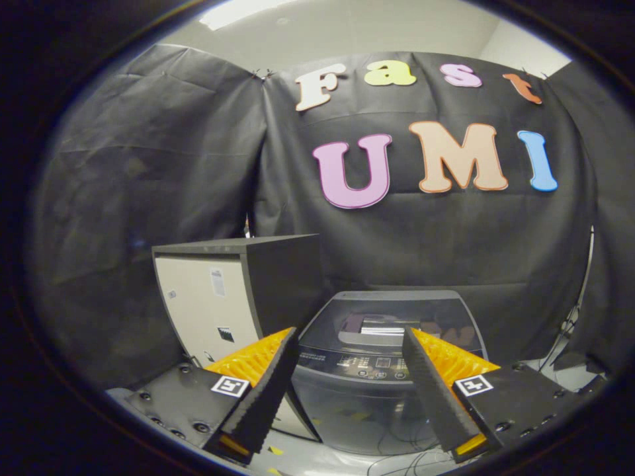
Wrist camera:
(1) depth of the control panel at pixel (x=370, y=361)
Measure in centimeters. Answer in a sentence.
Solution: Measured from the camera, the control panel at pixel (x=370, y=361) is 29.5 centimetres away.
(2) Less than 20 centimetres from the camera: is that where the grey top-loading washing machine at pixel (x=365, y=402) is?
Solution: Nope
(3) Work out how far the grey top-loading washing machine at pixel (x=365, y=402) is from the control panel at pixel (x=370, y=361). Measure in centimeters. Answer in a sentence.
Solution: The vector from the grey top-loading washing machine at pixel (x=365, y=402) to the control panel at pixel (x=370, y=361) has a length of 8.7 centimetres.
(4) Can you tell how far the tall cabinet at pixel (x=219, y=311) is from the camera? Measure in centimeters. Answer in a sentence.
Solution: The photo places the tall cabinet at pixel (x=219, y=311) at a depth of 36.9 centimetres.
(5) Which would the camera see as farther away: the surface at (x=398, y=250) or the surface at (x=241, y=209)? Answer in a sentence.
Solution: Of the surface at (x=398, y=250) and the surface at (x=241, y=209), the one farther from the camera is the surface at (x=241, y=209).
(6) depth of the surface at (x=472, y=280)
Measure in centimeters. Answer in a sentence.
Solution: Along the camera's viewing axis, the surface at (x=472, y=280) is 58.6 centimetres out.
